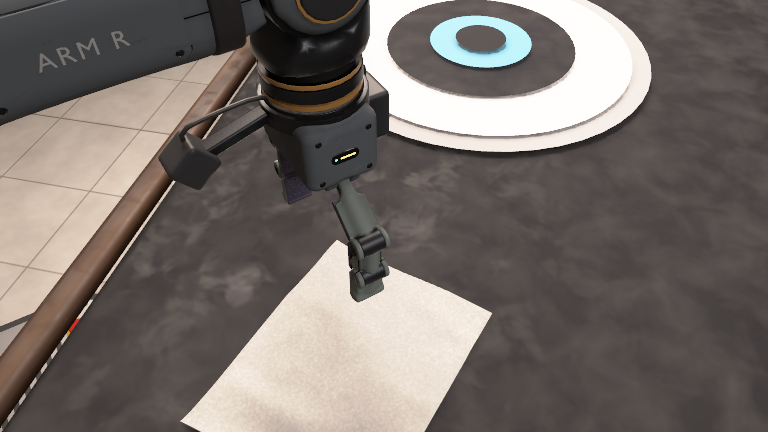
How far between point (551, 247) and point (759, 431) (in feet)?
0.732

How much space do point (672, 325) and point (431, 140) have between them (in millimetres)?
319

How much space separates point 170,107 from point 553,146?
1695mm

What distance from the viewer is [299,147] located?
356 millimetres

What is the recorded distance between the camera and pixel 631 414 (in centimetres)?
46.8

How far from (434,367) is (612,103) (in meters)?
0.433

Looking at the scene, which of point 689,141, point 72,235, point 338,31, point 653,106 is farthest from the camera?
point 72,235

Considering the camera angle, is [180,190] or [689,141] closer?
[180,190]

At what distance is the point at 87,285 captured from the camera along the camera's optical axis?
543 mm

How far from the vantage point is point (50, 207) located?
173.2cm

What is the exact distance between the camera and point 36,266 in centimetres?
157.9

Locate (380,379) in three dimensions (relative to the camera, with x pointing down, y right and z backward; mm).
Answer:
(133, -3, -488)

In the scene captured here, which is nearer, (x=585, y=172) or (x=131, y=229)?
(x=131, y=229)

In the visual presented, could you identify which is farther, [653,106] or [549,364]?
[653,106]

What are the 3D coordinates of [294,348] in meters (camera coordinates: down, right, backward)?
(0.112, -0.076, -0.508)

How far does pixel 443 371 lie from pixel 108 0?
1.196 feet

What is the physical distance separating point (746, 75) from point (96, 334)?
836mm

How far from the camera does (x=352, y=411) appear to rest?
0.469 meters

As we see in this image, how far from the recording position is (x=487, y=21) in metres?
0.871

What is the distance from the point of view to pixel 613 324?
52.6 cm

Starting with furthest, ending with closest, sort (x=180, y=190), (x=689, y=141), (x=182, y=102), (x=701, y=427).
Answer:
(x=182, y=102) → (x=689, y=141) → (x=180, y=190) → (x=701, y=427)

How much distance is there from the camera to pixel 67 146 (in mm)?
1926

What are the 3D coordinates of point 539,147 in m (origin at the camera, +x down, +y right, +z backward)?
(-0.078, 0.178, -0.686)
